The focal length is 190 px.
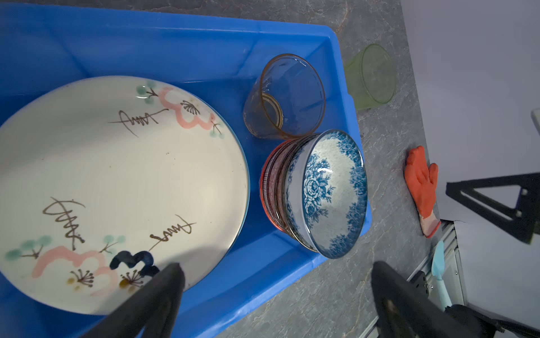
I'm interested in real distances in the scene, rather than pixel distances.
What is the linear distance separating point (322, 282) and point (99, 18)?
0.410 m

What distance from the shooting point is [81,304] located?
0.156m

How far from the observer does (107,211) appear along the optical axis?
0.176 metres

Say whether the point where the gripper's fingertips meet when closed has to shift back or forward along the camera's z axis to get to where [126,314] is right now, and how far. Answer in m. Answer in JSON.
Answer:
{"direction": "back", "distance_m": 0.032}

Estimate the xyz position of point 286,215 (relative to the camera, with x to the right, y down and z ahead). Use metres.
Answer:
(0.012, 0.044, 0.180)

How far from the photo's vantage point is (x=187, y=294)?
194 millimetres

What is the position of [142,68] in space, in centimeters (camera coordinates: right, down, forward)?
(-12.7, -8.8, 18.4)

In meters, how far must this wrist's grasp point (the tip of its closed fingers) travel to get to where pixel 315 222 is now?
0.138

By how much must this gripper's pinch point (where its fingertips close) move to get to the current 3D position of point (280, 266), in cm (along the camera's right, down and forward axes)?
(0.8, 5.0, 10.9)

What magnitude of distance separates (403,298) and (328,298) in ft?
1.078

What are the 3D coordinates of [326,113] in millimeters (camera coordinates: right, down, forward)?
(73, -67, 261)

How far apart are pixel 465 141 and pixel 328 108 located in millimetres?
463

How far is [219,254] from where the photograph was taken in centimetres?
20.5

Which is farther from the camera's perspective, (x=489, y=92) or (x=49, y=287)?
(x=489, y=92)

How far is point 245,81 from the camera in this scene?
27.4cm

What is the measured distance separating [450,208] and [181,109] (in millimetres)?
747

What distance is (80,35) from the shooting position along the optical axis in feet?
0.428

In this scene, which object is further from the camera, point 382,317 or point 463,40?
point 463,40

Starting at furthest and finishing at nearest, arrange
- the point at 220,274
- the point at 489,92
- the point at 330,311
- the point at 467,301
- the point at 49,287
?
the point at 467,301 > the point at 489,92 > the point at 330,311 > the point at 220,274 > the point at 49,287

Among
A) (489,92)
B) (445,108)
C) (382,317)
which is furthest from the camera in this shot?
(445,108)

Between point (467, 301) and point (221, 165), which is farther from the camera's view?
point (467, 301)

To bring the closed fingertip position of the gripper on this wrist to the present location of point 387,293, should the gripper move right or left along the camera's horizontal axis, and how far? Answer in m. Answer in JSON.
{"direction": "right", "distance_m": 0.050}

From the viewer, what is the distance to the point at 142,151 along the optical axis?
189 mm

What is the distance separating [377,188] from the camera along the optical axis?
0.420 m

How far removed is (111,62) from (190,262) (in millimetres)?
189

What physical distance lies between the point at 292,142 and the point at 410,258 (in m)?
0.478

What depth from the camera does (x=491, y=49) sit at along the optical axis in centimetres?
41.0
